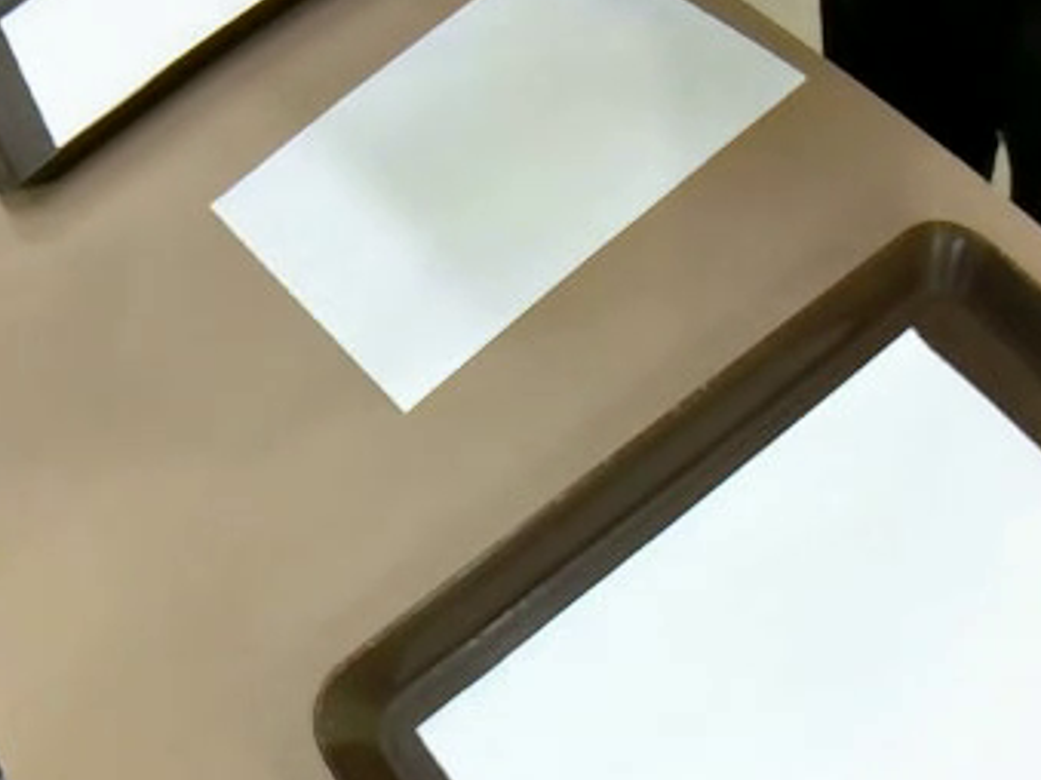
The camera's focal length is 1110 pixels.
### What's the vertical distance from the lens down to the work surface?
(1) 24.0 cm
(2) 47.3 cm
(2) 47.3 cm

